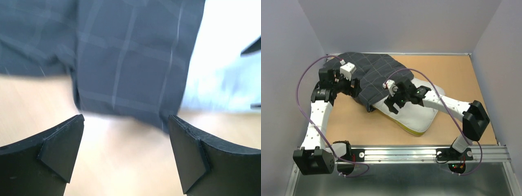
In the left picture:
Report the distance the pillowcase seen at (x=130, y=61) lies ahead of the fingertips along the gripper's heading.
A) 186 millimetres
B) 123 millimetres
A
